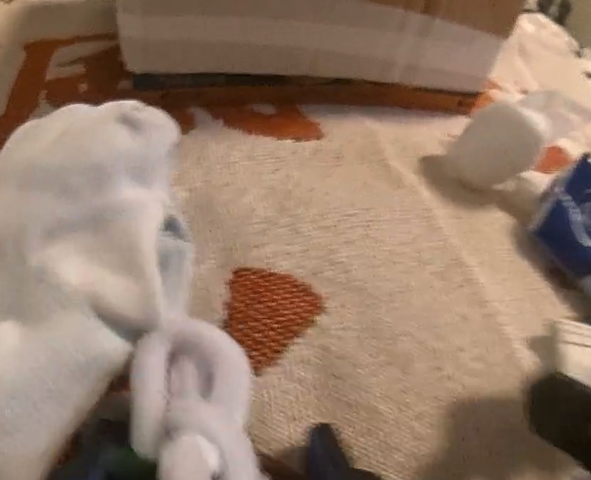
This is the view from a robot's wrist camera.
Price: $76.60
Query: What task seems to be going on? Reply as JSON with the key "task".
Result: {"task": "handling a soft white cloth item"}
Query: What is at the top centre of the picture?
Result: A cardboard box
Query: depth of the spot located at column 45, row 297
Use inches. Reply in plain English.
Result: Roughly 3.7 inches.
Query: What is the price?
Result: The price is $76.60.
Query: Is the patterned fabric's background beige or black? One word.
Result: Beige
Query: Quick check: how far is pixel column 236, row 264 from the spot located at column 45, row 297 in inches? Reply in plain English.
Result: Just about 2.8 inches.
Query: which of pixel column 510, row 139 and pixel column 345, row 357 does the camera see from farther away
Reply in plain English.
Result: Pixel column 510, row 139 is further away.
